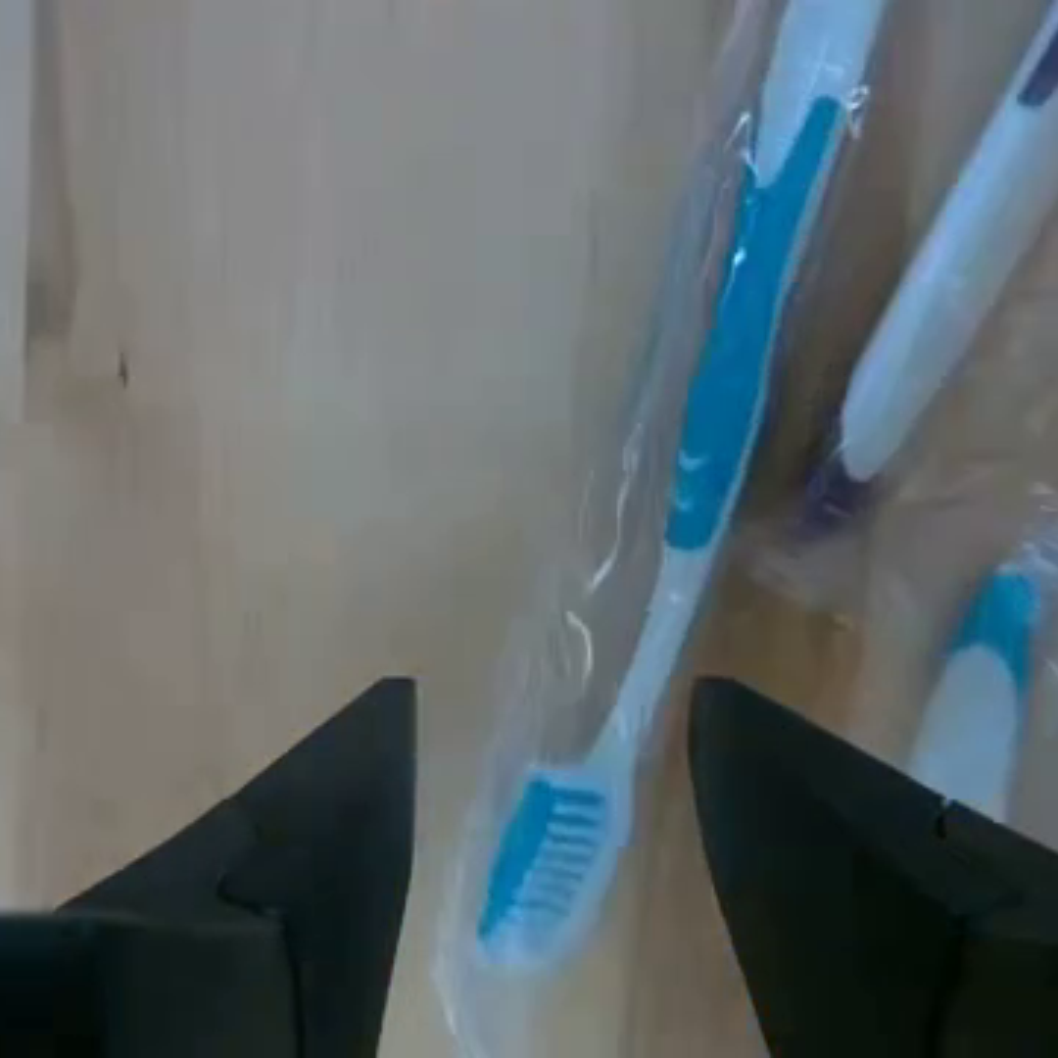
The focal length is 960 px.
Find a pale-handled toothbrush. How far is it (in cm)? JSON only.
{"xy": [962, 762], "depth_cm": 13.4}
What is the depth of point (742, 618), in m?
0.137
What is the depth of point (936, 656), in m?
0.134
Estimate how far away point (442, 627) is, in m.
0.144
